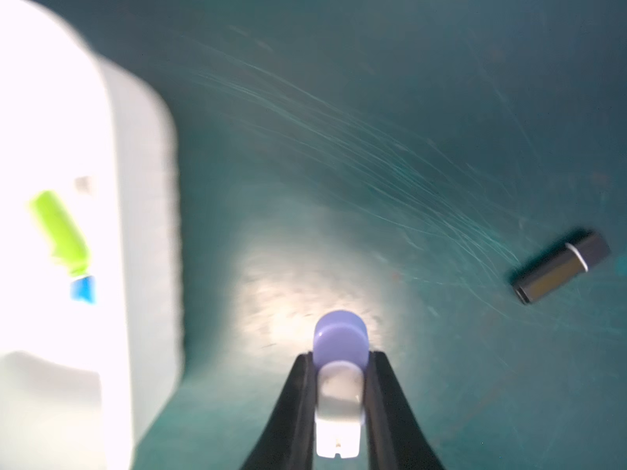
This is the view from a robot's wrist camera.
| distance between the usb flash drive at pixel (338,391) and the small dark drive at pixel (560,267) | 17 cm |
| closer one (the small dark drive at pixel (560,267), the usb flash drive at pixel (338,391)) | the usb flash drive |
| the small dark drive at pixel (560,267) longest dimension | 6 cm |
